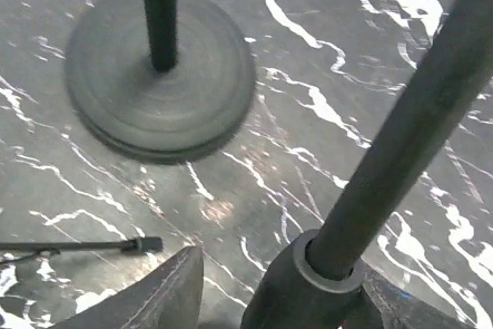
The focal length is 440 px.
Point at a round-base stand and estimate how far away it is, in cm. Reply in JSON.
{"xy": [176, 115], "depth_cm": 25.5}
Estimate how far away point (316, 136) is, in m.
0.29
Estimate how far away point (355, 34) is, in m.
0.32
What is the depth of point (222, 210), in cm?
26.7
